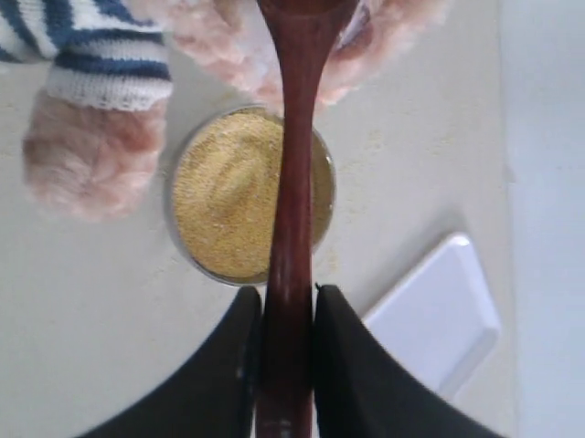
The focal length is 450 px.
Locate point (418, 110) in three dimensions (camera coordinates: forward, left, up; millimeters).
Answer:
(501, -141, 99)

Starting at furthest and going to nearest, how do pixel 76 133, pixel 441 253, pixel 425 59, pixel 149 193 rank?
pixel 441 253 → pixel 425 59 → pixel 149 193 → pixel 76 133

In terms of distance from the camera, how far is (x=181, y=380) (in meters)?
0.075

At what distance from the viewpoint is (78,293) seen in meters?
0.333

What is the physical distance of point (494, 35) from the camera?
55.6 cm

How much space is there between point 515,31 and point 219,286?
450 millimetres

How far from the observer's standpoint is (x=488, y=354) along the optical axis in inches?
23.76

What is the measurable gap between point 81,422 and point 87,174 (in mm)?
266

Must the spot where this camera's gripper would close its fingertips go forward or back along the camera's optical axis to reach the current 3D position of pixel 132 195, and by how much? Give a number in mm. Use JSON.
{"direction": "forward", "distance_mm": 56}

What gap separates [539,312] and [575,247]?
0.117 meters

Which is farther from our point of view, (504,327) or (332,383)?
(504,327)

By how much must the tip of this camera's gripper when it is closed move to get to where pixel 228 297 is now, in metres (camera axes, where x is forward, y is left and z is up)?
(0.279, 0.055, -0.055)

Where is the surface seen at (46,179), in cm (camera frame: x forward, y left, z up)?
(16.1, 8.7, 0.7)

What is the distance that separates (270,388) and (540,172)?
56.0 cm

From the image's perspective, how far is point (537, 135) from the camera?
549mm

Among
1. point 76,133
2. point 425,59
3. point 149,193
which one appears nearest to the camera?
point 76,133

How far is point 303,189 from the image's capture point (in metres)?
0.111

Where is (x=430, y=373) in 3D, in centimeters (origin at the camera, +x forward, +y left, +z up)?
(55.9, -17.3, -21.4)

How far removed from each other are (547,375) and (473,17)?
48.8 cm

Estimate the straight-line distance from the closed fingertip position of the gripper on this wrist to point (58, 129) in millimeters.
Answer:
109

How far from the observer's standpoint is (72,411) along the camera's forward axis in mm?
339

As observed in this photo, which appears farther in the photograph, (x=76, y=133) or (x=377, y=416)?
(x=76, y=133)

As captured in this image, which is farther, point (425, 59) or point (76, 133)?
point (425, 59)

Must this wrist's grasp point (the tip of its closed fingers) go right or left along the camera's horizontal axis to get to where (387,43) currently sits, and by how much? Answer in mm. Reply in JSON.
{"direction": "right", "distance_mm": 35}

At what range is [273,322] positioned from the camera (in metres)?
0.102

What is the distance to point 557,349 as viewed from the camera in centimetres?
60.5
